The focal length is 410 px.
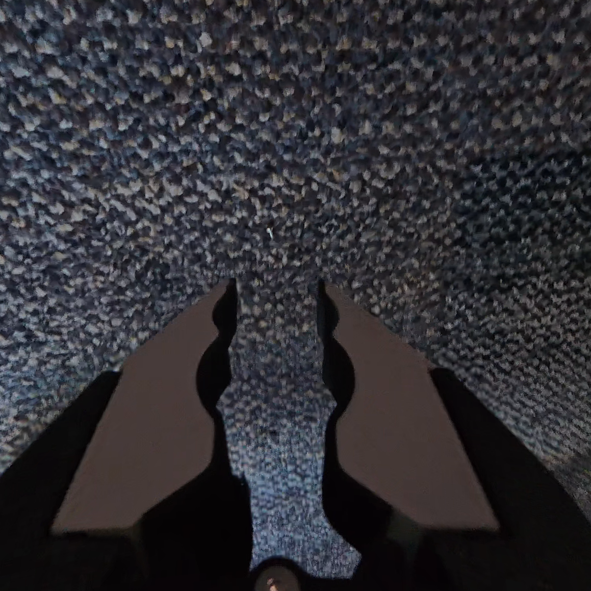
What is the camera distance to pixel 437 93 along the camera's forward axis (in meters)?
0.18

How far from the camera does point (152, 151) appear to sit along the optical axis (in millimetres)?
162

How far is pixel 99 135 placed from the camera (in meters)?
0.15

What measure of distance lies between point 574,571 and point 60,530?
0.245 ft

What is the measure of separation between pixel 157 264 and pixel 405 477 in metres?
0.15

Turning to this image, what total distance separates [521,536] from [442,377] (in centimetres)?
3.6

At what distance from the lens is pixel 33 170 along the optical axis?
0.15 metres

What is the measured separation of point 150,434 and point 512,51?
201 mm

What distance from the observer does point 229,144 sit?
16.8 cm

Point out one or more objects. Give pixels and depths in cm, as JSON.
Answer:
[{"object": "carpet", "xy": [270, 47], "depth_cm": 15.7}]

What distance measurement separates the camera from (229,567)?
0.25 metres

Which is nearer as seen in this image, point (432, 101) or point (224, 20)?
point (224, 20)

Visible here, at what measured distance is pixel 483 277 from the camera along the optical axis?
0.23 meters

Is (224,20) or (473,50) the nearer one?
(224,20)

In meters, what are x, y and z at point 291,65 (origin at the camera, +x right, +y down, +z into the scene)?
(-0.002, -0.085, 0.161)

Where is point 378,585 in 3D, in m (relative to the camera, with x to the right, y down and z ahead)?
(0.010, 0.037, 0.050)

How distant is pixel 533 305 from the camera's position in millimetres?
250
